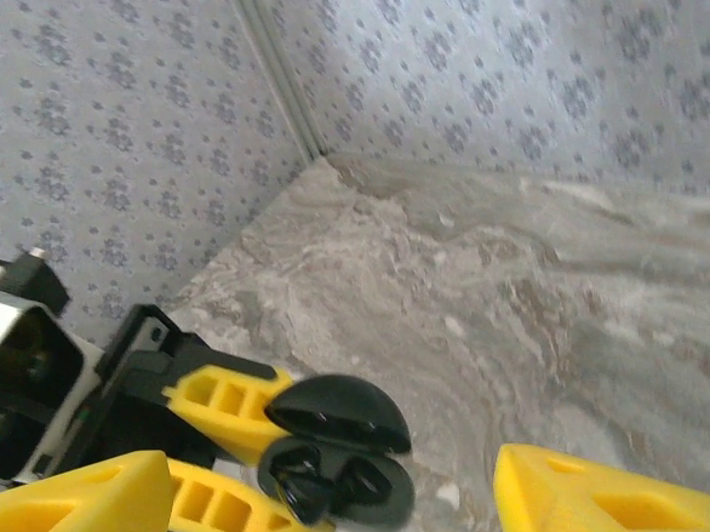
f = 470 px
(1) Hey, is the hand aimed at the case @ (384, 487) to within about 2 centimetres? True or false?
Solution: False
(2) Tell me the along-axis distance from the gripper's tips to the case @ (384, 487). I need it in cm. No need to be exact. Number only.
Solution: 3
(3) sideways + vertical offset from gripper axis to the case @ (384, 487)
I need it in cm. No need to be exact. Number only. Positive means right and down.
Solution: 2, 4
